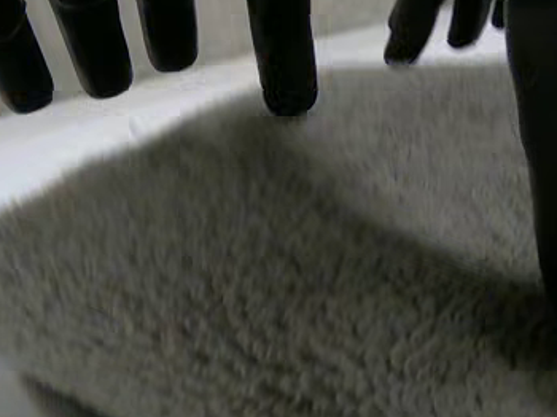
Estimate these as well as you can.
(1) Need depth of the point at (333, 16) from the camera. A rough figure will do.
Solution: 839mm
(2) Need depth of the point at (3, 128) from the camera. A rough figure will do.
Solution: 595mm
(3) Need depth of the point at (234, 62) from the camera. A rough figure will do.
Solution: 750mm
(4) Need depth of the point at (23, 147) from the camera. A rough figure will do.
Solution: 511mm
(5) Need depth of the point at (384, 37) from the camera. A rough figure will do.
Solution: 800mm
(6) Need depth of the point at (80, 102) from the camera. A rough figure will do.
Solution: 646mm
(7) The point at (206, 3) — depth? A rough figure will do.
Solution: 738mm
